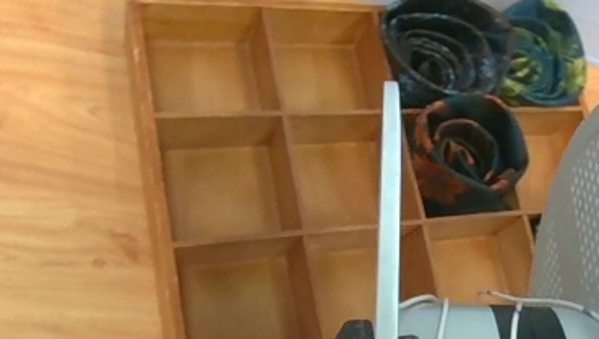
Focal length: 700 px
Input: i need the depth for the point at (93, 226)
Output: I'd say 46.4 cm.
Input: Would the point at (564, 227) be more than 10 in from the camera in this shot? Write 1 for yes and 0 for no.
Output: 0
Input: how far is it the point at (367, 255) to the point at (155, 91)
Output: About 18.6 cm, straight-line.
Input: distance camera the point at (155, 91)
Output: Around 51.0 cm.
